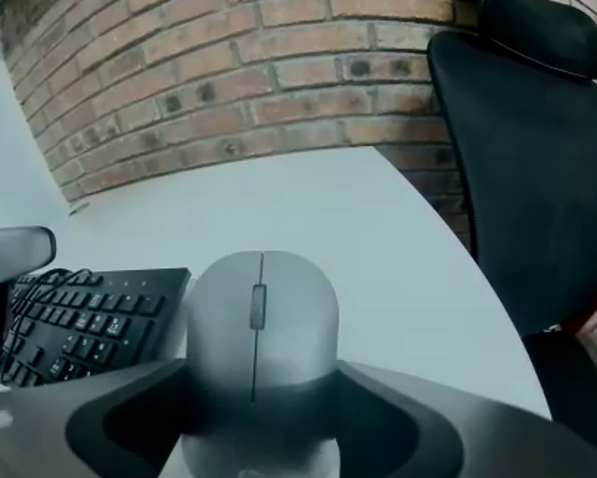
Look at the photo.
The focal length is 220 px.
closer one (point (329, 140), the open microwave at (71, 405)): Can't see any open microwave
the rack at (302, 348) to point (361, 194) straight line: No rack visible
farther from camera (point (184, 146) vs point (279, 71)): Point (184, 146)
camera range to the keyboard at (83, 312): 12cm
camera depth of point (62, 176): 44cm
